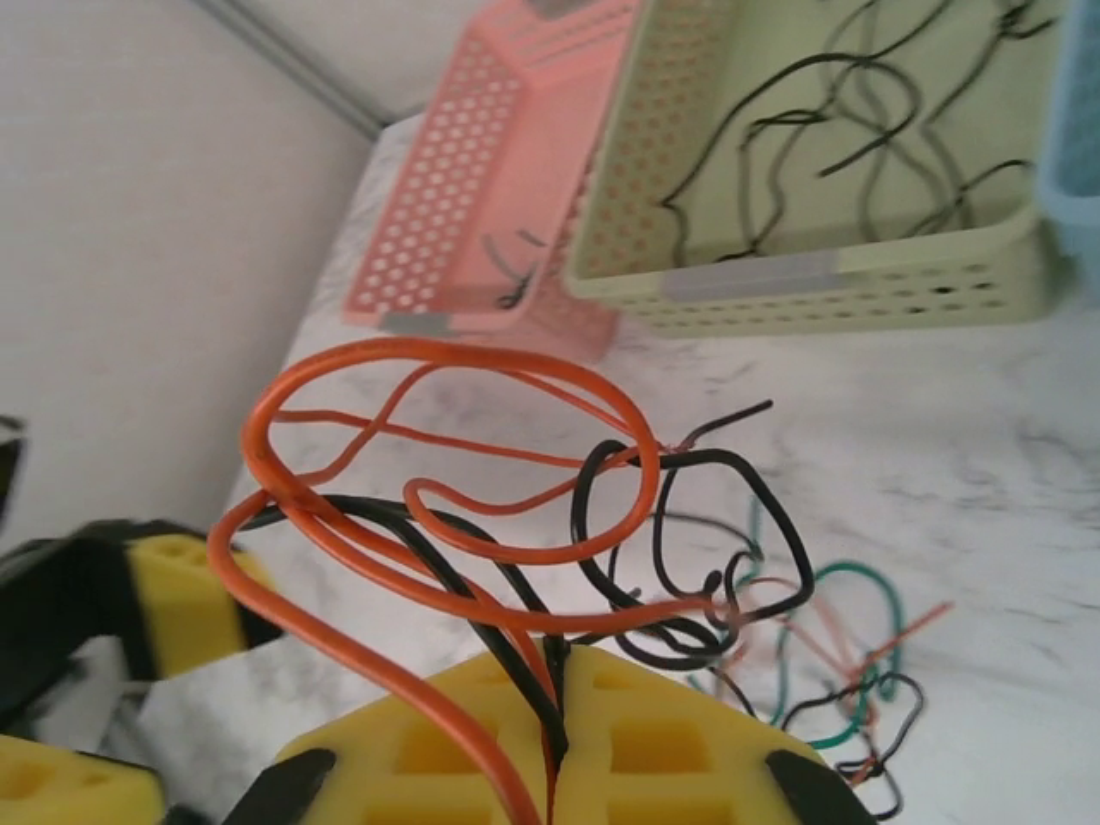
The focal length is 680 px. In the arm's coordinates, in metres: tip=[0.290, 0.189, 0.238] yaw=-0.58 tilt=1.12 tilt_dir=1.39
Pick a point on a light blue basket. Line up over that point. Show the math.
Light blue basket: pixel (1071, 153)
Spot straight below the gripper: (945, 757)
Error right in the image ≈ 0.101 m
Error up in the image ≈ 0.169 m
Image right, in the arm's axes = (cos(yaw), sin(yaw)) = (cos(-0.58), sin(-0.58)) = (0.836, -0.548)
Image up, in the arm's axes = (-sin(yaw), cos(yaw)) = (0.548, 0.836)
Move = error right * image right + error up * image up = 0.101 * (0.836, -0.548) + 0.169 * (0.548, 0.836) = (0.177, 0.086) m
New position = tip + move = (0.290, 0.189) + (0.177, 0.086) = (0.467, 0.275) m
Length of the move = sqrt(0.177^2 + 0.086^2) = 0.197 m
Already lined up (within 0.02 m)? 0.197 >= 0.02, so no
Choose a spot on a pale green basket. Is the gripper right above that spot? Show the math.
Pale green basket: pixel (700, 52)
Spot straight below the gripper: (945, 757)
Error right in the image ≈ -0.026 m
Error up in the image ≈ 0.405 m
Image right, in the arm's axes = (cos(yaw), sin(yaw)) = (cos(-0.58), sin(-0.58)) = (0.836, -0.548)
Image up, in the arm's axes = (-sin(yaw), cos(yaw)) = (0.548, 0.836)
Move = error right * image right + error up * image up = -0.026 * (0.836, -0.548) + 0.405 * (0.548, 0.836) = (0.200, 0.353) m
New position = tip + move = (0.290, 0.189) + (0.200, 0.353) = (0.490, 0.542) m
Length of the move = sqrt(0.200^2 + 0.353^2) = 0.406 m
Lined up (within 0.02 m)? 0.406 >= 0.02, so no
